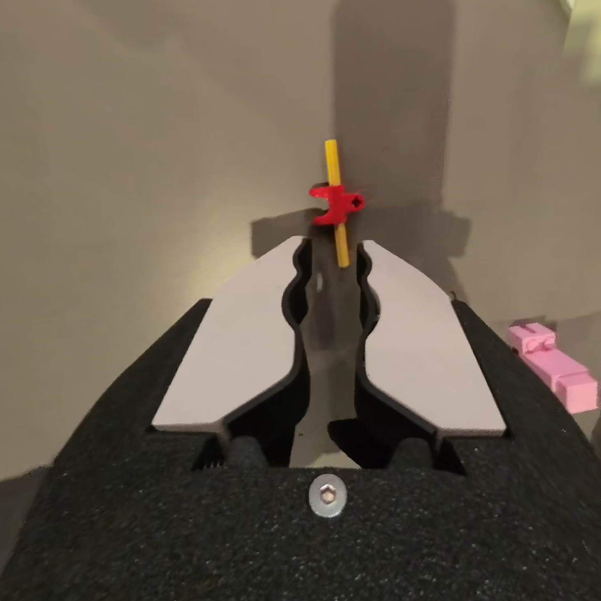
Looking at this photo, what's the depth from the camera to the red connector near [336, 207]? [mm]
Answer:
Maybe 135 mm.
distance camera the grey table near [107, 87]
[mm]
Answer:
The grey table near [107, 87] sits about 132 mm away.
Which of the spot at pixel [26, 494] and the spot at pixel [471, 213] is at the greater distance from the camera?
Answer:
The spot at pixel [26, 494] lies farther out.
